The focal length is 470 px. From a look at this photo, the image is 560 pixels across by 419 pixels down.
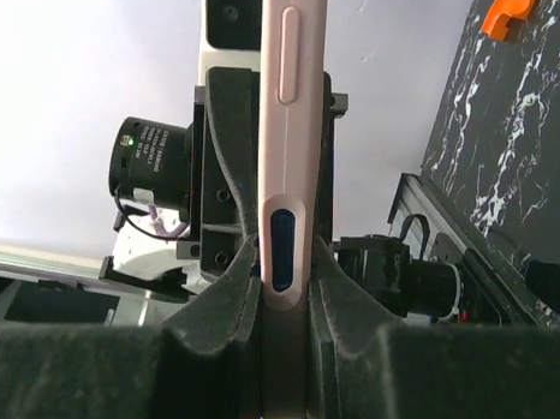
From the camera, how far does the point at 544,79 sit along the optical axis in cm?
44.2

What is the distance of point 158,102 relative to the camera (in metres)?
0.76

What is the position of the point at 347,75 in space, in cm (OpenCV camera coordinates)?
(10.9, -21.5, 74.0)

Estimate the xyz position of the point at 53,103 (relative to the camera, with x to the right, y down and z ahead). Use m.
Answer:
(-0.370, -0.173, 0.768)

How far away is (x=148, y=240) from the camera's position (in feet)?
1.57

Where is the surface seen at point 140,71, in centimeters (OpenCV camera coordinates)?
(-22.3, -22.0, 74.5)

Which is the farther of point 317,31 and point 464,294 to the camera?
point 464,294

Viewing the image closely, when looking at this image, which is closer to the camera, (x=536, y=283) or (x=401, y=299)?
(x=536, y=283)

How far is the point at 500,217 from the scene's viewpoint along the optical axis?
482mm

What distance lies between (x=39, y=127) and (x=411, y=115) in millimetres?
619

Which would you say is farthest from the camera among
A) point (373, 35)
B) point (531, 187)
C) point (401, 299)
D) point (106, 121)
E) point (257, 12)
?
point (106, 121)

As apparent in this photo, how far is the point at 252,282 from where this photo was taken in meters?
0.10

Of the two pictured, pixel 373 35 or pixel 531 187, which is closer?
pixel 531 187

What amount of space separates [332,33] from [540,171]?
40.8 cm

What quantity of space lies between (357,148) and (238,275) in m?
0.70

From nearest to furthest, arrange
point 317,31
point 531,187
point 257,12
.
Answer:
point 317,31
point 257,12
point 531,187

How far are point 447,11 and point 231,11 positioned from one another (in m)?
0.58

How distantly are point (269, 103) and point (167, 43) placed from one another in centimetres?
70.5

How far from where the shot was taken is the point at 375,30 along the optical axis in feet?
2.34

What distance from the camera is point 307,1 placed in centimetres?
8.0

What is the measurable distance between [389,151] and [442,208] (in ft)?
0.61

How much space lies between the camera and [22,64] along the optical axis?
2.442 feet

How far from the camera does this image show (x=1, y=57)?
0.74m
